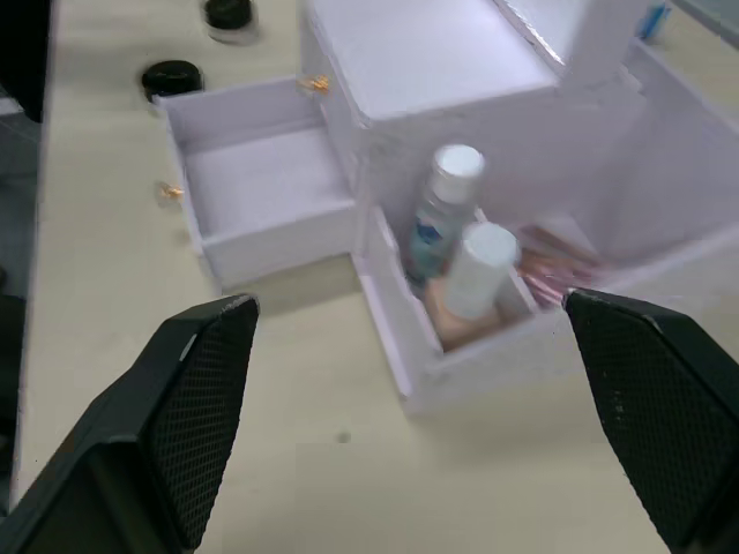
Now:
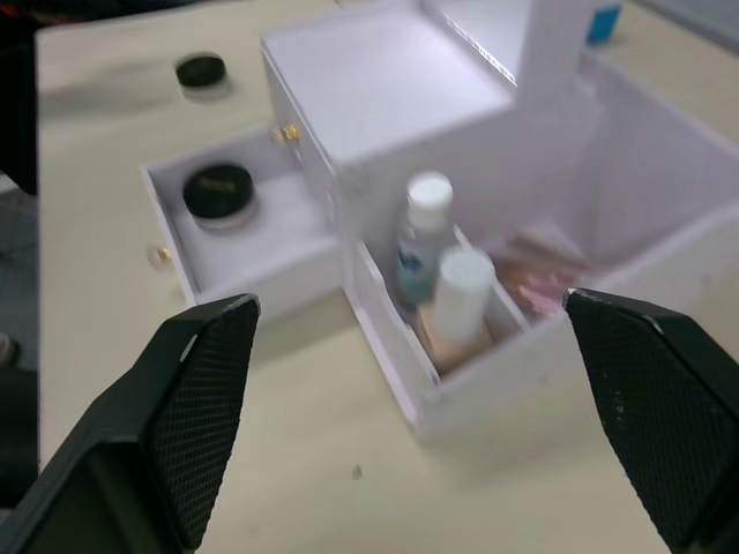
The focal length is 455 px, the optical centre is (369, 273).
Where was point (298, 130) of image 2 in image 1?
[330, 83]
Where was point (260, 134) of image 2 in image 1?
[285, 83]
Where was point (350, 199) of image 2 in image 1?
[375, 160]
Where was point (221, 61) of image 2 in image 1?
[250, 5]
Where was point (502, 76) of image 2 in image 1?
[549, 56]
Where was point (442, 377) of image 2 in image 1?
[446, 353]
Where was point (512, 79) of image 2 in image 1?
[558, 59]
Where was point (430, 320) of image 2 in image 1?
[441, 293]
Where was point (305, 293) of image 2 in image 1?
[313, 252]
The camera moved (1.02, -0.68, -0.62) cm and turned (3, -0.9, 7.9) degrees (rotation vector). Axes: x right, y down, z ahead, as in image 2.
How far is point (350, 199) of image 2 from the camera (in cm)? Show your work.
Same point in image 1: (375, 160)
Lens distortion: small
With the camera's turn undone = (375, 160) rotated by (-3, 0.9, -7.9) degrees = (368, 185)
Parallax in x = 368 - 350 = 18 px
Pixels from centre = 368 - 369 = -1 px
Depth = (focal length * move right - pixels from centre * move ahead) / parallax = (455 * 1.02 - (-1) * (-0.62)) / 18 = (464.1 - 0.62) / 18 = 463.48 / 18 = 25.7 cm
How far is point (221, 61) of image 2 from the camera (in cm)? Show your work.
Same point in image 1: (250, 5)
Lens distortion: small
With the camera's turn undone = (250, 5) rotated by (-3, 0.9, -7.9) degrees = (228, 55)
Parallax in x = 228 - 221 = 7 px, too small to triangulate
Depth by eye ≈ 46.7 cm
